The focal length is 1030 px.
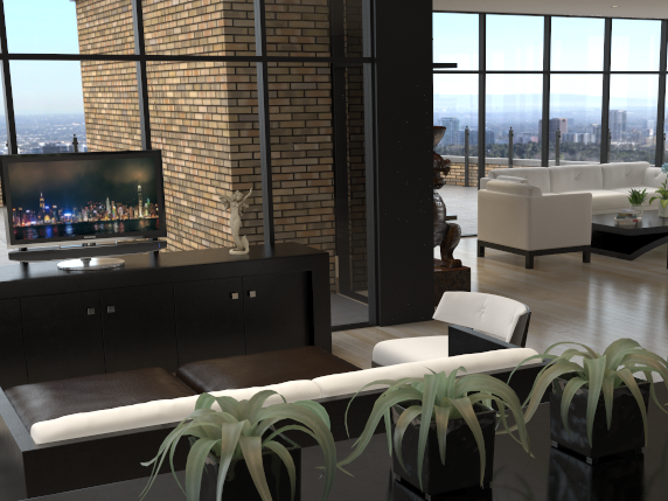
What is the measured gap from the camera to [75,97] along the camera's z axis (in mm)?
7021

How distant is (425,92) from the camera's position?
7.98 m

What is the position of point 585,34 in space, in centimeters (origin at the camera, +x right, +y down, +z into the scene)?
(328, -281, 1349)

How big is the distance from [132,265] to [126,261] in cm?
21

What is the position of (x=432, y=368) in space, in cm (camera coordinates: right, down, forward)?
(37, 44, 383)

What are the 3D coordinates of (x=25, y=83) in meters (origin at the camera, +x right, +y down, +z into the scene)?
(-1.95, -1.05, 6.88)

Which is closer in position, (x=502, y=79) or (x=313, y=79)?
(x=313, y=79)

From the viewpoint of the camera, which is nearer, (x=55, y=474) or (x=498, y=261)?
(x=55, y=474)

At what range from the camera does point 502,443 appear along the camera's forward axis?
2136 mm

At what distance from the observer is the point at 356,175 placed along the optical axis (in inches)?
313

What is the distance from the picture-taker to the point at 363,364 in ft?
22.8

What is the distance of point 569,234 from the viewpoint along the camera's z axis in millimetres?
10710

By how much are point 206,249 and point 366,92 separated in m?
1.73

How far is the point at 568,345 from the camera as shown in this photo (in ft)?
24.1

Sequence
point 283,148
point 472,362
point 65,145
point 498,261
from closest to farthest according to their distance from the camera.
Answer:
point 472,362 < point 65,145 < point 283,148 < point 498,261

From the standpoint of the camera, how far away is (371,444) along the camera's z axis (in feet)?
7.08

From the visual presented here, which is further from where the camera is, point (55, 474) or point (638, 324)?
point (638, 324)

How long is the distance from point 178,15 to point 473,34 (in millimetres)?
6292

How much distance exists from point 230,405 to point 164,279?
4875mm

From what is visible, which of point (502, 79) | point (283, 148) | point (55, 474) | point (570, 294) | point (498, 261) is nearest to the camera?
point (55, 474)

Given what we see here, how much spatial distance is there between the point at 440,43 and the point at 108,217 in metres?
6.89

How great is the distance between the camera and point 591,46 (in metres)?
13.6

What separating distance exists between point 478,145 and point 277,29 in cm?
591
